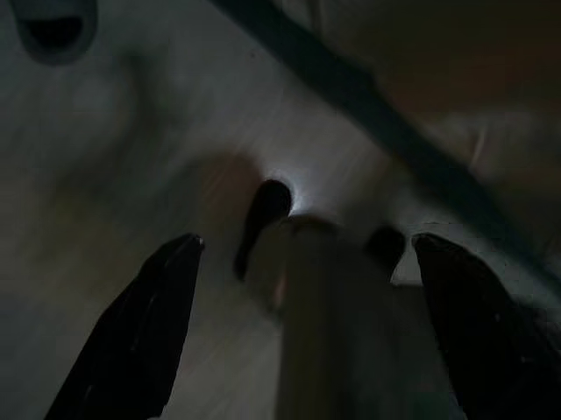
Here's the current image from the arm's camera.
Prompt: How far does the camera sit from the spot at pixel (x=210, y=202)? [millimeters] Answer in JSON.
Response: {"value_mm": 619}

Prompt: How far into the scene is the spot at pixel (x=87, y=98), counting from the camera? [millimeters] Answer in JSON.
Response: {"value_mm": 559}

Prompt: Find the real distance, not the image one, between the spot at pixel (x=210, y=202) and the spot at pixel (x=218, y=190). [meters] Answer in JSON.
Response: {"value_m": 0.025}

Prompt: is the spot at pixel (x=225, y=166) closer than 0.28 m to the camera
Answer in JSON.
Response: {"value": false}

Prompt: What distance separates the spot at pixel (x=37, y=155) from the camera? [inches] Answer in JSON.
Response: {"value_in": 22.2}

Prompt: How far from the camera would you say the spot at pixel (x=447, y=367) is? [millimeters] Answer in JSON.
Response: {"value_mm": 89}

